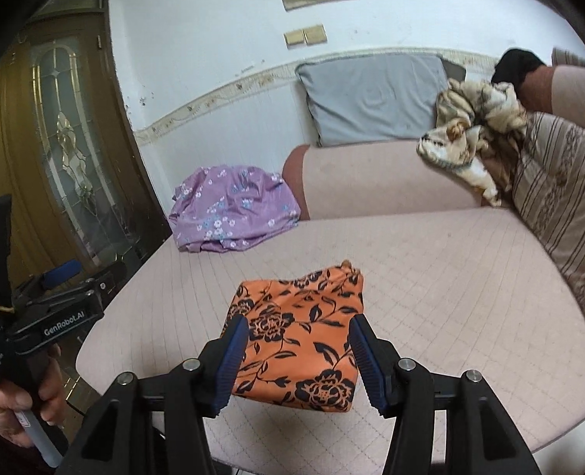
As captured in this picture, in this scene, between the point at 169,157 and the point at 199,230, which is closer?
the point at 199,230

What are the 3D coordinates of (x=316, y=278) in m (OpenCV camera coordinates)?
(0.047, 0.080, 0.457)

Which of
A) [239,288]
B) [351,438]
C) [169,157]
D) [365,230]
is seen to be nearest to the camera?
[351,438]

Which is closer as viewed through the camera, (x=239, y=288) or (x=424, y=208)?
(x=239, y=288)

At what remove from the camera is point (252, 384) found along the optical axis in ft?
0.923

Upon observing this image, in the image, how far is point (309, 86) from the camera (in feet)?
2.571

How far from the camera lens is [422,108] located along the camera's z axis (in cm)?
69.2

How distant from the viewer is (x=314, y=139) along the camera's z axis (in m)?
0.982

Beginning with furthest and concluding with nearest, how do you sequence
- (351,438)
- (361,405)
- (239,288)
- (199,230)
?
(199,230)
(239,288)
(361,405)
(351,438)

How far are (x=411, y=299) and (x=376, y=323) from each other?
0.090m

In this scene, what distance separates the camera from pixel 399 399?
2.22 inches

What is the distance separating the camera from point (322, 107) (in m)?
0.797

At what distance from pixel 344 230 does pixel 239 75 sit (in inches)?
33.69

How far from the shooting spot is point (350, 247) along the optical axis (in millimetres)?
609

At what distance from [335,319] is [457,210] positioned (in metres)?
0.602

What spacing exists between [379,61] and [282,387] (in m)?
1.017

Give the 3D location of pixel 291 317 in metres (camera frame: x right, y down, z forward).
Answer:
(-0.002, 0.133, 0.383)

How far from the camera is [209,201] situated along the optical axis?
901 mm

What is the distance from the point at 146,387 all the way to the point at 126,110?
1510 mm

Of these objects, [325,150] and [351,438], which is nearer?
[351,438]

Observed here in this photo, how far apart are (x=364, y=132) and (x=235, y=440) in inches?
37.04

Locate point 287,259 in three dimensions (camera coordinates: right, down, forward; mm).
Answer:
(-13, 57, 626)

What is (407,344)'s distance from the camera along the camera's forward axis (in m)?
0.324
